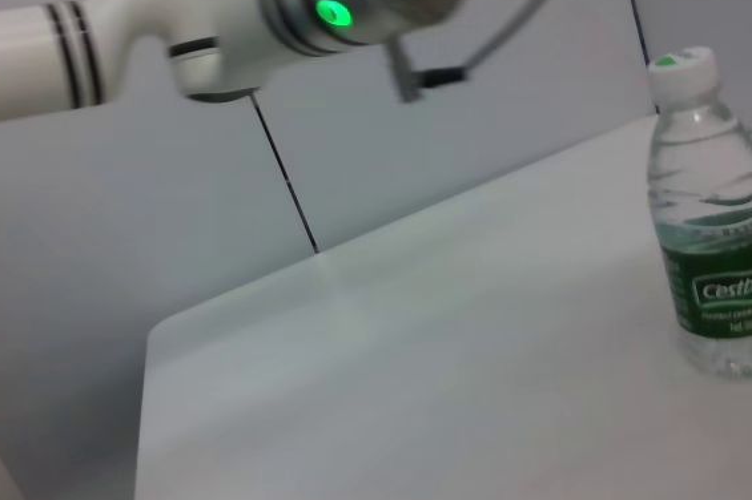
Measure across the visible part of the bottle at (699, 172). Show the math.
Real size ≈ 18.1 cm
Edges: (699, 47), (699, 369)
Apparent size = 369 − 47 = 322 px
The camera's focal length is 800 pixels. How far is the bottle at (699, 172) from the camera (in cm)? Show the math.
Distance from the camera = focal length × real size / apparent size = 800 × 18.1 / 322 = 45.0 cm
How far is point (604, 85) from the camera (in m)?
0.87
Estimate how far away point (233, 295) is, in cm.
84.1
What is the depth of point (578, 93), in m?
0.87
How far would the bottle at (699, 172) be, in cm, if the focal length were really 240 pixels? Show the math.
Distance from the camera = focal length × real size / apparent size = 240 × 18.1 / 322 = 13.5 cm
